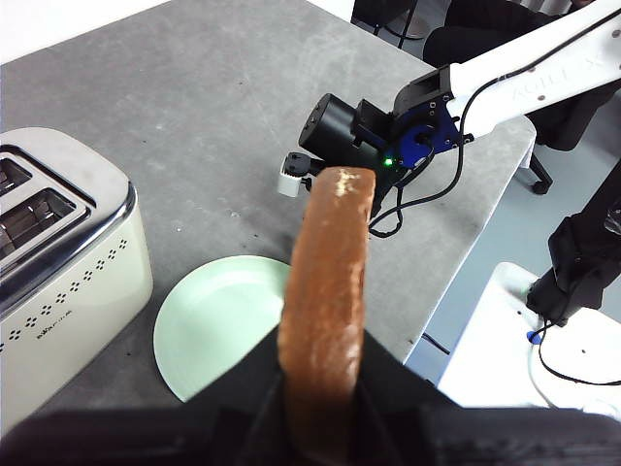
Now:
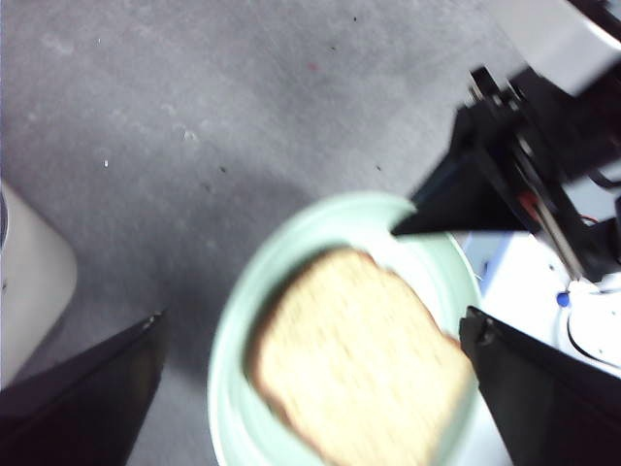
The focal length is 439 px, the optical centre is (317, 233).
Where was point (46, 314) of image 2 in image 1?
[133, 301]
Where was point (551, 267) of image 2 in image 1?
[519, 312]
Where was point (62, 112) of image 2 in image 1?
[155, 201]
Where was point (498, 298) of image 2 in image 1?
[473, 333]
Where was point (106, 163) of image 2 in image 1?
[179, 230]
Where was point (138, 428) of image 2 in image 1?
on the gripper
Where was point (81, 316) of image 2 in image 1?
[151, 321]
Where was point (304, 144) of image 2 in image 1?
hidden
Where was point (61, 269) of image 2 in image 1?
[148, 270]
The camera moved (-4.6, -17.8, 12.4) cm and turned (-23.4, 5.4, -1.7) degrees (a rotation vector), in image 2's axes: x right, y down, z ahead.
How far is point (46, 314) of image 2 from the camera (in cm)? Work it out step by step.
In image 1: (133, 301)
Lens distortion: small
Corrected for the turn = (133, 301) rotated by (23.4, -5.4, 1.7) degrees = (77, 111)
Shift in y = 111 - 314 = -203 px
Pixels from centre = 111 - 233 = -122 px
Depth = (focal length · move down - pixels from centre · move ahead) / shift = (439 · (-17.8) - (-122) · 12.4) / (-203) = (-7814.2 - (-1512.8)) / (-203) = -6301.4 / (-203) = 31.0 cm
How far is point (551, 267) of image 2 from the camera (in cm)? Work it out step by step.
In image 1: (519, 312)
Lens distortion: small
Corrected for the turn = (519, 312) rotated by (23.4, -5.4, 1.7) degrees = (472, 136)
Shift in y = 136 - 267 = -131 px
Pixels from centre = 136 - 233 = -97 px
Depth = (focal length · move down - pixels from centre · move ahead) / shift = (439 · (-17.8) - (-97) · 12.4) / (-131) = (-7814.2 - (-1202.8)) / (-131) = -6611.4 / (-131) = 50.5 cm
